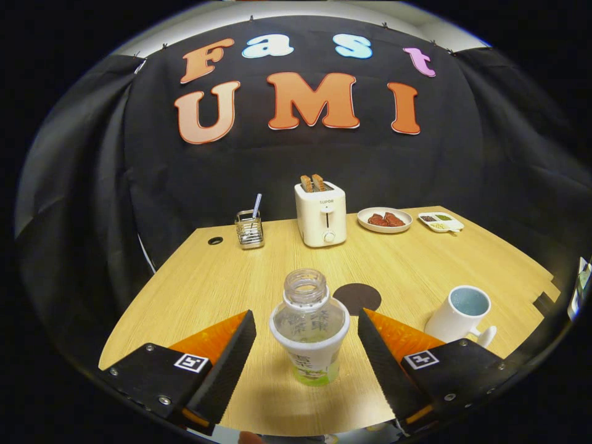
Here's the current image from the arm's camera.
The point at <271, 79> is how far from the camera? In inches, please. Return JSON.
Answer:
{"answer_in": 22.5}
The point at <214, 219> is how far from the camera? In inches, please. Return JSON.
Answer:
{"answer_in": 30.6}
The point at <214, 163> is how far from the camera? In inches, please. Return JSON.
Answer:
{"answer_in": 27.1}
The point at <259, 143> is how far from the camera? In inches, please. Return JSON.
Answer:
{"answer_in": 26.6}
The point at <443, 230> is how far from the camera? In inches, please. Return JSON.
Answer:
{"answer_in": 21.6}
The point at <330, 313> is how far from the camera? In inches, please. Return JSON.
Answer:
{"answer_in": 4.9}
